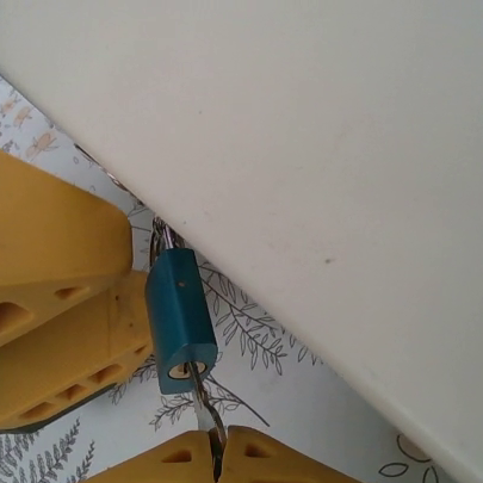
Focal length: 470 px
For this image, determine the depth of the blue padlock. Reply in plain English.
3.8in or so.
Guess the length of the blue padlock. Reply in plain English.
It's 1.2in long.
